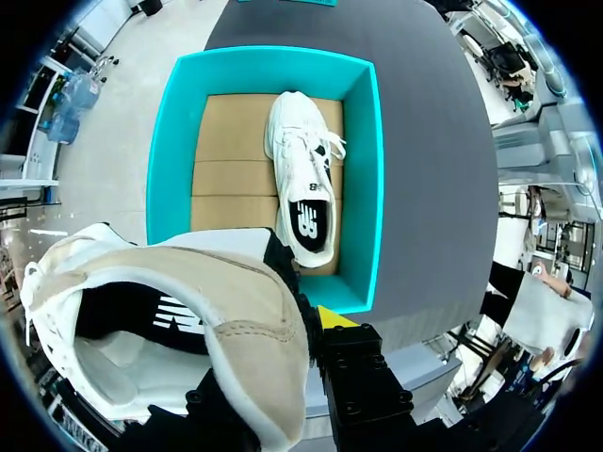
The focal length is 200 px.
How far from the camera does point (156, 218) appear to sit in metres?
0.212

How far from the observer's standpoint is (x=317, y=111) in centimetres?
28.7

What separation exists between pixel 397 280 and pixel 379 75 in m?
0.496

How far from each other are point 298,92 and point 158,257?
31.9 centimetres

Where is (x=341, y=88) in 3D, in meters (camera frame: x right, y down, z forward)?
(0.076, -0.260, 0.289)

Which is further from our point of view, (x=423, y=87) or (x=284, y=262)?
(x=423, y=87)

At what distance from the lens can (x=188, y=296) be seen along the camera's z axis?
6.5cm

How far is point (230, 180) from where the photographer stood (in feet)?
1.085

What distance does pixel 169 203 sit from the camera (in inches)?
9.61

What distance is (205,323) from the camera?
2.41 inches

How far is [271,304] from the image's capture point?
3.01 inches

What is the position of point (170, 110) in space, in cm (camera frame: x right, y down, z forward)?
(-18.2, -16.9, 19.6)

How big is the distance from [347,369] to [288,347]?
25 millimetres

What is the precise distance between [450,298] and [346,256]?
0.433 metres

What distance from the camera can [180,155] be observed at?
0.855 ft

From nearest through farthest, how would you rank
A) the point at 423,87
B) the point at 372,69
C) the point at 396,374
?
the point at 372,69
the point at 423,87
the point at 396,374

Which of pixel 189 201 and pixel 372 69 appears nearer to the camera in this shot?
pixel 372 69

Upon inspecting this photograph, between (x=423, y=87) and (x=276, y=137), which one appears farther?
(x=423, y=87)

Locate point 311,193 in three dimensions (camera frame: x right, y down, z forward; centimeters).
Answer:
(1.4, -4.6, 23.9)

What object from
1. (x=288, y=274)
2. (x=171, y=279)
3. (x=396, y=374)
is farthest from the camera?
(x=396, y=374)

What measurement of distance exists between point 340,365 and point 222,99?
16.90 inches

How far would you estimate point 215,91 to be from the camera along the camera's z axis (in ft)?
0.958

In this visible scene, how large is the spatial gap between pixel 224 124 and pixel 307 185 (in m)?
0.220
